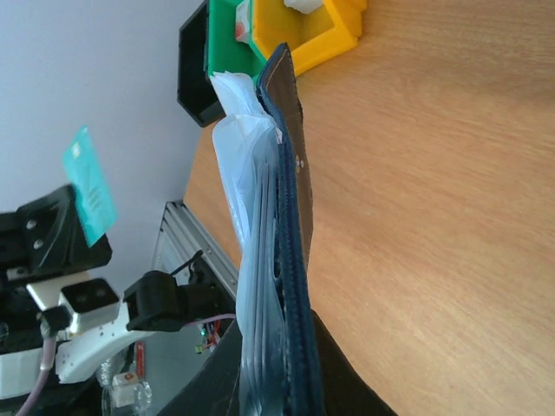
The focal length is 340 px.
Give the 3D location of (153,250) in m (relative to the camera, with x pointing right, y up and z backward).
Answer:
(-0.310, -0.113, -0.864)

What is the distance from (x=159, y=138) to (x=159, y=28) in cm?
21.8

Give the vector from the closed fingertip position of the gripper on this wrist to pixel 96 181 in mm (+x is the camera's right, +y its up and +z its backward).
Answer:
(-140, 53, -169)

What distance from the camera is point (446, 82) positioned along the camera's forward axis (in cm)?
31.4

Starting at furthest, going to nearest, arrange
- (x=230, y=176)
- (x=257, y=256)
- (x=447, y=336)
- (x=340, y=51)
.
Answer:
(x=340, y=51)
(x=447, y=336)
(x=230, y=176)
(x=257, y=256)

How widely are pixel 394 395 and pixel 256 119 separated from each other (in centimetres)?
33.5

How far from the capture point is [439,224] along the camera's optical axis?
0.31 m

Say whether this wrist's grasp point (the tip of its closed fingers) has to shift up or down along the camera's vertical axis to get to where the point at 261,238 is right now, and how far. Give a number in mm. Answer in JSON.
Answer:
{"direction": "up", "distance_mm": 25}

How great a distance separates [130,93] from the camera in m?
0.67

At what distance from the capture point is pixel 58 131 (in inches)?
25.04

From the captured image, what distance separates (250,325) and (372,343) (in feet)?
1.07

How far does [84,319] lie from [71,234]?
75 mm

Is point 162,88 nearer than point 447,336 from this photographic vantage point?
No

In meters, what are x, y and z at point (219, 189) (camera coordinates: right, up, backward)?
(-0.103, 0.030, -0.637)

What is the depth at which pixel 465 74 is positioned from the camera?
300mm

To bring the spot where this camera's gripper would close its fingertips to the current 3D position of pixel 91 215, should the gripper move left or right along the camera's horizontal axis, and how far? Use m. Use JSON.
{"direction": "left", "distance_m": 0.149}

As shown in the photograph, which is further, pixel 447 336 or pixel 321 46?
pixel 321 46

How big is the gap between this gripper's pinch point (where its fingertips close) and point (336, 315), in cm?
32.6

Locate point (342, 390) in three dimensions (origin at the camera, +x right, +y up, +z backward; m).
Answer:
(0.011, -0.030, -0.054)

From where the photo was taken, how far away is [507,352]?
26.2 centimetres

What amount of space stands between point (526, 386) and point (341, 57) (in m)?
0.37

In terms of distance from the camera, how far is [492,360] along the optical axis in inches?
10.62

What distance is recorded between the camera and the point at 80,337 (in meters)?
0.54

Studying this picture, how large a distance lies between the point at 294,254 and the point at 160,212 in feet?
2.64

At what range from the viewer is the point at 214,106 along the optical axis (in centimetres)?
57.9

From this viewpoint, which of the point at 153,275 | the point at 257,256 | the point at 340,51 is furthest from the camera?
the point at 153,275

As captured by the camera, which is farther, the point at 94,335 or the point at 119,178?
the point at 119,178
